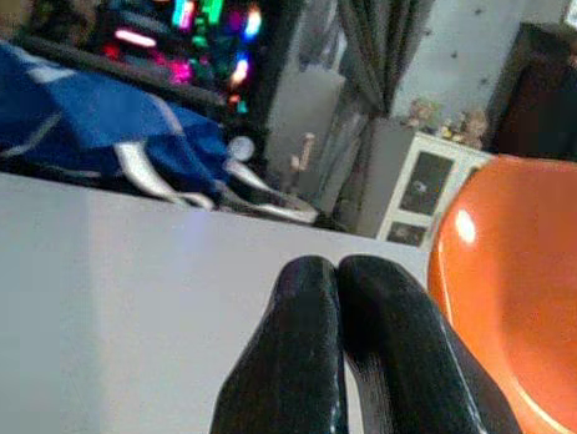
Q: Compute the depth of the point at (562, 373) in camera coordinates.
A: Roughly 22.2 centimetres.
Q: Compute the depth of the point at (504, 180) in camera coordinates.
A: Roughly 25.5 centimetres.
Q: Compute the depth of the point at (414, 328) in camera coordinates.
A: Roughly 6.9 centimetres.
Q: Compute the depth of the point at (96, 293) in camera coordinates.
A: Roughly 37.7 centimetres.
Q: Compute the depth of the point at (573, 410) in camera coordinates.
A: Roughly 21.0 centimetres.
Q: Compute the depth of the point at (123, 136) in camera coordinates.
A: Roughly 67.5 centimetres.
